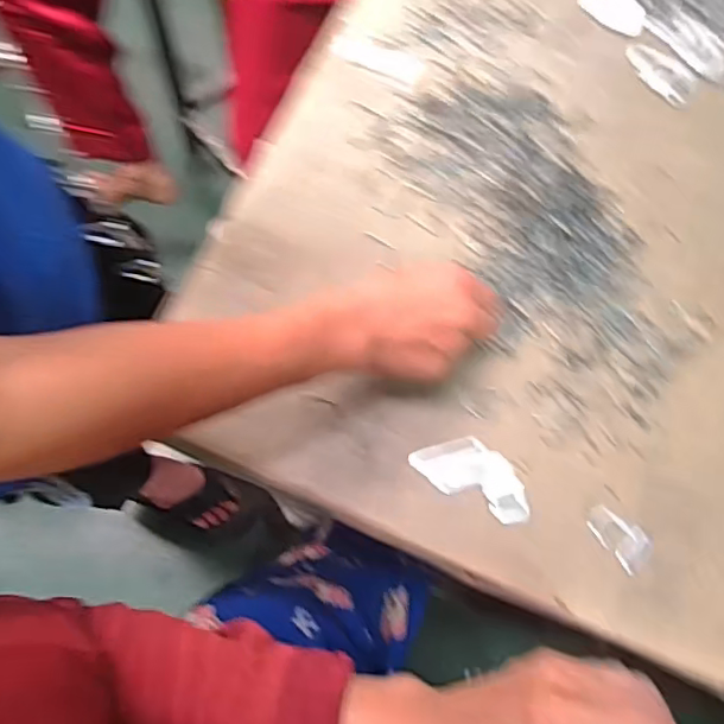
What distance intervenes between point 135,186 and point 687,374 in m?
0.995

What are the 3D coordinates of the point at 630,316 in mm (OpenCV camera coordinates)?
(221, -38, 558)

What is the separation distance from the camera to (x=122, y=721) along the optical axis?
32.6 cm

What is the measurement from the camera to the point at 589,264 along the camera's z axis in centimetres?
56.5

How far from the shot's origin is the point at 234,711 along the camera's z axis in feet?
1.081

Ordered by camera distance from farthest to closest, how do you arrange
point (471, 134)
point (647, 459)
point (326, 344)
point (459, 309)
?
point (471, 134), point (647, 459), point (459, 309), point (326, 344)

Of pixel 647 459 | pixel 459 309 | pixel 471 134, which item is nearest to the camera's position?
pixel 459 309

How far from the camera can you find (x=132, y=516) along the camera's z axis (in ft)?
4.385

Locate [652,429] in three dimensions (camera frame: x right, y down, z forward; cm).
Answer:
(22.5, 5.2, 52.7)

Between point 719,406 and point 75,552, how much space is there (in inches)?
47.20

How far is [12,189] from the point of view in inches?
18.71

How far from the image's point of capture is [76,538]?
132.7 cm

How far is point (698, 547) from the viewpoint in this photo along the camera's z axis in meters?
0.502

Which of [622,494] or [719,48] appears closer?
[622,494]

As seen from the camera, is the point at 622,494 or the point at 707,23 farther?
the point at 707,23

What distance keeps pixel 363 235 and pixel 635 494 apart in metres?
0.296

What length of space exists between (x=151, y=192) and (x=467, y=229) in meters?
0.829

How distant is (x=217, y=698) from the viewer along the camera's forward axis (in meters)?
0.333

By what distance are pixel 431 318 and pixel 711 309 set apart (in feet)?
0.863

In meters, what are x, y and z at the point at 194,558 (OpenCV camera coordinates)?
(-0.326, 0.381, 1.319)

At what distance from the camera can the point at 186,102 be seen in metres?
1.444

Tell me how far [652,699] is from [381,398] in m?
0.282

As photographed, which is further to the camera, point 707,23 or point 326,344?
point 707,23
